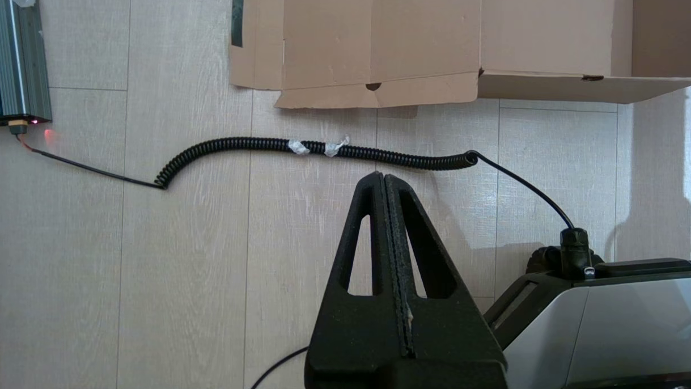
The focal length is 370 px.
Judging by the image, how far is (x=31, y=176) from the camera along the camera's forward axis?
608mm

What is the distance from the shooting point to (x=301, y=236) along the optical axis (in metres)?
0.612

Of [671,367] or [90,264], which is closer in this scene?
[671,367]

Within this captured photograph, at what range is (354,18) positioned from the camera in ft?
1.881

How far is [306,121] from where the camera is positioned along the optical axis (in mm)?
614

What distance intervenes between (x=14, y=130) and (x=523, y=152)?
812mm

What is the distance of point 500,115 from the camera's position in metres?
0.617

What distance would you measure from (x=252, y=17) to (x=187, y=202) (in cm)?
32.3

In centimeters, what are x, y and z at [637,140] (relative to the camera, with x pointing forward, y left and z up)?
(61.8, -50.2, 9.2)

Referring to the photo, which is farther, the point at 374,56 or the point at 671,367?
the point at 374,56

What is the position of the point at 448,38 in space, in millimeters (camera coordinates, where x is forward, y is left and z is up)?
(510, -143, 216)

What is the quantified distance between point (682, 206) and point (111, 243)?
973 mm

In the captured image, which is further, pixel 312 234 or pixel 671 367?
pixel 312 234

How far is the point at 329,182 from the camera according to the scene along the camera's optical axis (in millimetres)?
613

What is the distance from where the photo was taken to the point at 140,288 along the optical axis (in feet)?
1.999

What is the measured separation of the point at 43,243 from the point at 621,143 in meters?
0.990

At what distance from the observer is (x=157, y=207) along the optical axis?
0.609 m
